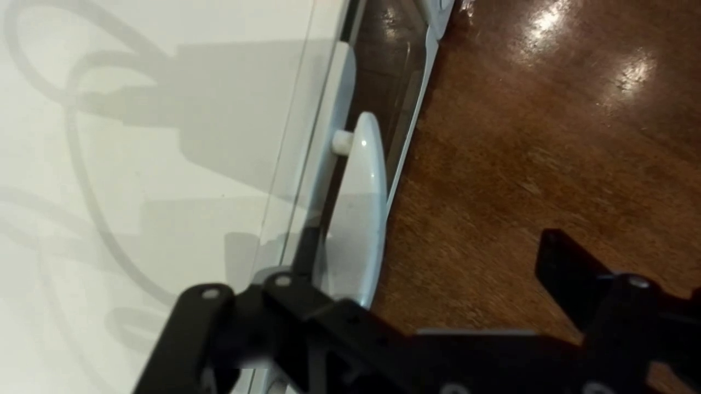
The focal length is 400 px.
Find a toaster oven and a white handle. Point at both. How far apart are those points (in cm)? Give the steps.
Toaster oven: at (230, 21), depth ≈ 15.8 cm
White handle: at (355, 218), depth ≈ 16.2 cm
Gap in the image plane ≈ 9.2 cm
Depth gap = 16.2 − 15.8 = 0.4 cm
Total distance = √(gap in the image plane² + depth gap²) = √(9.2² + 0.4²) = 9.2 cm
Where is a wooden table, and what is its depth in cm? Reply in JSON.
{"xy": [521, 164], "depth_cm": 32.2}
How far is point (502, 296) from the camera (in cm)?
33.9
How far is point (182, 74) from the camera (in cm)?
16.8
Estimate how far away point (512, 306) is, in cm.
33.8
